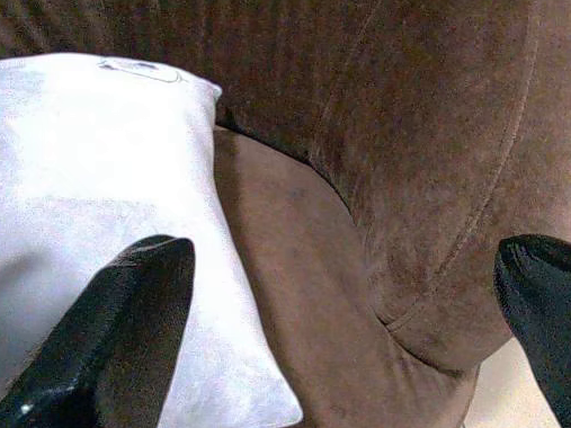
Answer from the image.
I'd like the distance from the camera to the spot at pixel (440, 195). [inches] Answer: 13.7 in
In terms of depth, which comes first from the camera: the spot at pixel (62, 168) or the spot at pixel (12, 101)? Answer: the spot at pixel (62, 168)
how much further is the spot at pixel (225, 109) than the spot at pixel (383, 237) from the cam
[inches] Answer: 7.9 in
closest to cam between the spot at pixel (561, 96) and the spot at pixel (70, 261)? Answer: the spot at pixel (70, 261)
